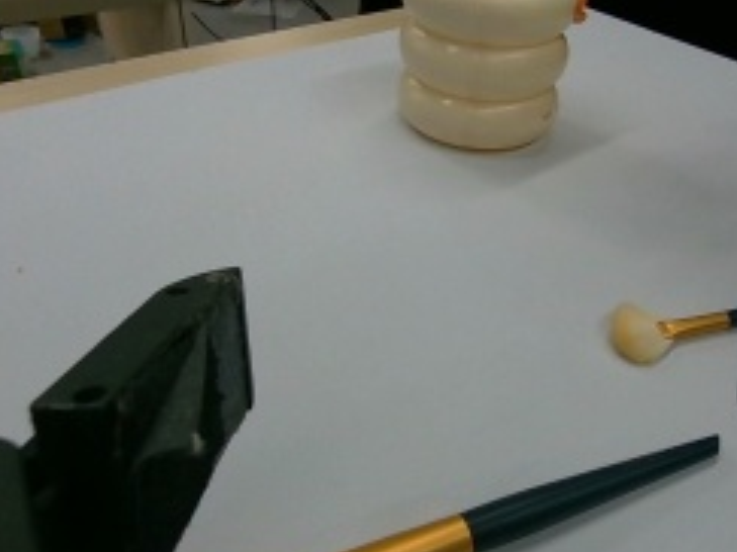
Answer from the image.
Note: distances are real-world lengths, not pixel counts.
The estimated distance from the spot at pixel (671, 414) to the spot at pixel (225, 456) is 6.4 inches.
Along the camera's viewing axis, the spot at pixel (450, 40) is 14.1 inches out.
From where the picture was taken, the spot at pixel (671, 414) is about 9.5 inches away.
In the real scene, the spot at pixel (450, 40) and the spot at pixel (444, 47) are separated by 0.2 inches, point to point.
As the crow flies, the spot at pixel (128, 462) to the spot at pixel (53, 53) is 97.0 inches.
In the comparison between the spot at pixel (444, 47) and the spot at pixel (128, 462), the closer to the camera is the spot at pixel (128, 462).
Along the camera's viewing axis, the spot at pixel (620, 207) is 13.9 inches out.
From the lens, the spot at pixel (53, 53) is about 87.0 inches away.
